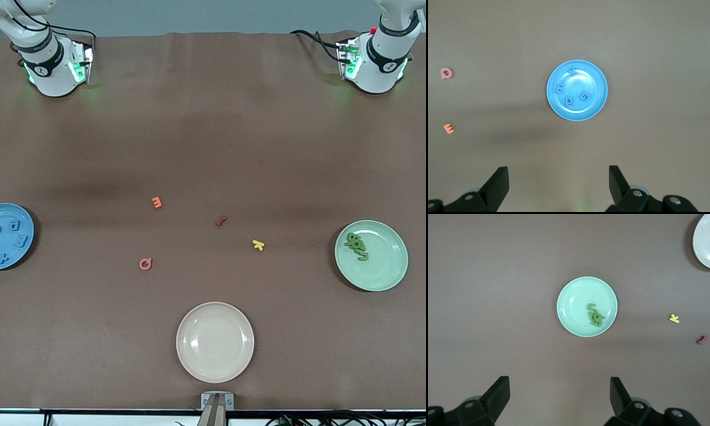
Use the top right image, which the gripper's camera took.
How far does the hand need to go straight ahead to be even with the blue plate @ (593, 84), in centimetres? 41.4 centimetres.
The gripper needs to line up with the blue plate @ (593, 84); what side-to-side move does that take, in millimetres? 92 millimetres right.
